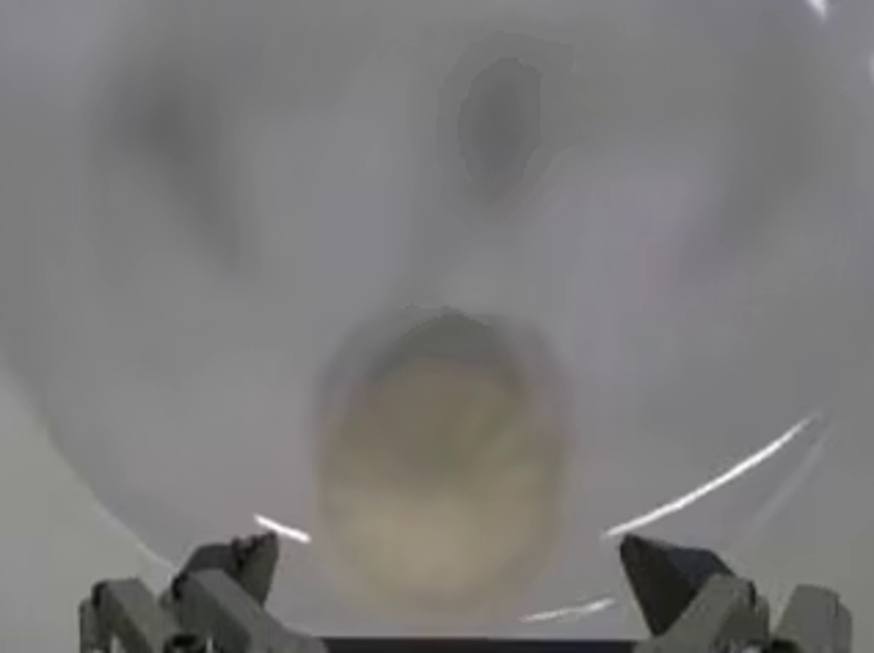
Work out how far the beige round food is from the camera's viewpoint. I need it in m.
0.327 metres.
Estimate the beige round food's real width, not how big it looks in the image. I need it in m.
0.084 metres.
